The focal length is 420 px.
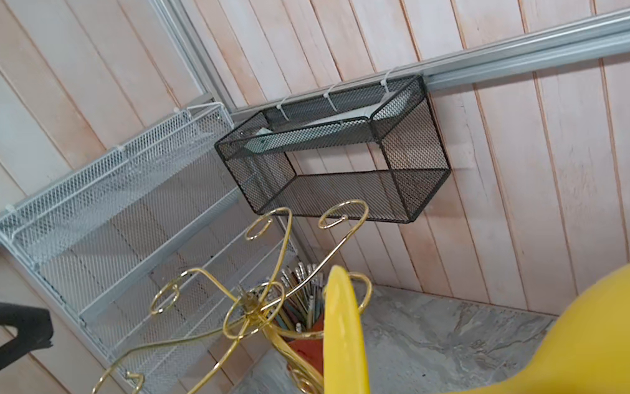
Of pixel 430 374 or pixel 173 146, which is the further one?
pixel 173 146

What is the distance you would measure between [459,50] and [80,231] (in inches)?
20.96

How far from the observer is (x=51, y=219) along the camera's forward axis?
0.595 m

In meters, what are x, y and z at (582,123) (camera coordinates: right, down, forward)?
(0.306, -0.079, 0.439)

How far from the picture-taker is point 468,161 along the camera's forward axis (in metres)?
0.569

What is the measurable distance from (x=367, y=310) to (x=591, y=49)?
562 millimetres

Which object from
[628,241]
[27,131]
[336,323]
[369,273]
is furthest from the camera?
[369,273]

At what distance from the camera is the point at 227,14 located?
0.722 metres

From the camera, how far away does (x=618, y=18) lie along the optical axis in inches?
13.14

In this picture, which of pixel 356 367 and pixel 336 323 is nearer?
pixel 356 367

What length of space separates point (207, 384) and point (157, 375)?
21.6cm

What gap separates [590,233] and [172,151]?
0.610 meters

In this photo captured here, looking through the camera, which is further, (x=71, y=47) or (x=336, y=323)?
(x=71, y=47)

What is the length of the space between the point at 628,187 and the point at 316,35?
1.505 feet

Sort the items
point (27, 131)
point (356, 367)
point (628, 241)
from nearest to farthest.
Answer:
1. point (356, 367)
2. point (628, 241)
3. point (27, 131)

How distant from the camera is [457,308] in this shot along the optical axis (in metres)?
0.679

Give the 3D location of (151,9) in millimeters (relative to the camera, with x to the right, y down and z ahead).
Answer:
(-278, -308, 768)

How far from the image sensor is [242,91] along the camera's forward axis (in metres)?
0.806

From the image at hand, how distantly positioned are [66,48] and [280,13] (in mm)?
330

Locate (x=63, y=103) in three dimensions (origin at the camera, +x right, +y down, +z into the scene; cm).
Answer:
(-37.7, -13.4, 69.1)

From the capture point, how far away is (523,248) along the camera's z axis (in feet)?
1.901

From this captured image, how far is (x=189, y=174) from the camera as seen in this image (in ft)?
2.655

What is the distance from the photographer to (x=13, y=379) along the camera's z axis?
0.653 meters
